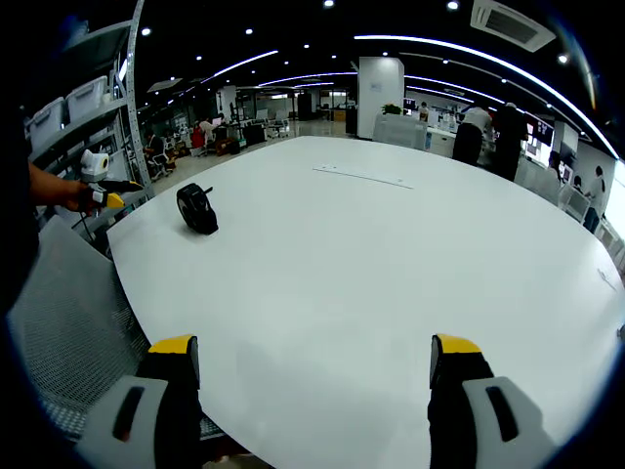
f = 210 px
I'd like the distance from the camera to the point at (223,134).
=> The point at (223,134) sits about 4.03 meters away.
I'd like the distance from the camera to the point at (210,106).
=> The point at (210,106) sits about 4.90 meters away.
I'd like the distance from the camera to the point at (427,294).
=> The point at (427,294) sits about 0.23 meters away.
I'd like the distance from the camera to the point at (340,134).
=> The point at (340,134) sits about 5.08 meters away.
I'd like the distance from the camera to the point at (365,127).
=> The point at (365,127) sits about 4.89 meters away.
